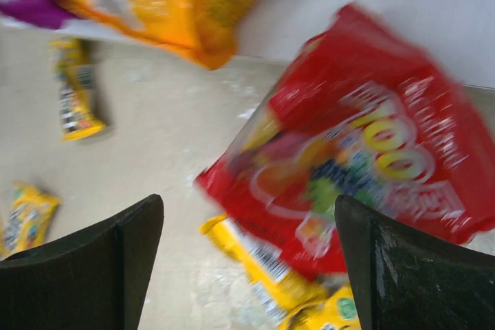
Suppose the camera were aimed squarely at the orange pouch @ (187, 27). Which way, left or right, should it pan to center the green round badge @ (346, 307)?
right

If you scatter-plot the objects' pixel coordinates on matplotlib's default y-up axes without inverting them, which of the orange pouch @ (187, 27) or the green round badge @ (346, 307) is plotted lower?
the orange pouch

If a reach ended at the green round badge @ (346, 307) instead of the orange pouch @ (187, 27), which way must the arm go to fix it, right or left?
left

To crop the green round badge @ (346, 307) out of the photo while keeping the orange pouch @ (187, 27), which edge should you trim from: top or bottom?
bottom

